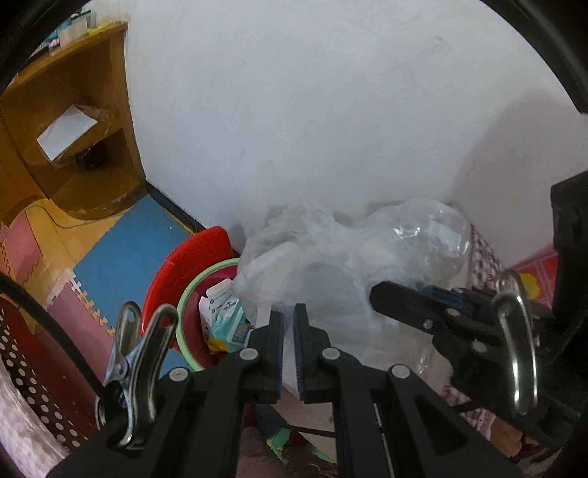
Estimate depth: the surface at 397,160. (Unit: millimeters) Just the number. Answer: 277
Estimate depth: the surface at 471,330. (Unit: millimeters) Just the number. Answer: 67
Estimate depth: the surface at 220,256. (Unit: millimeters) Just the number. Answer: 482
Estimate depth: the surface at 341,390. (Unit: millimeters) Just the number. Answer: 58
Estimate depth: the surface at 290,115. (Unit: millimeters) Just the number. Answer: 314
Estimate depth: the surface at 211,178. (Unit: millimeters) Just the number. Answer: 563
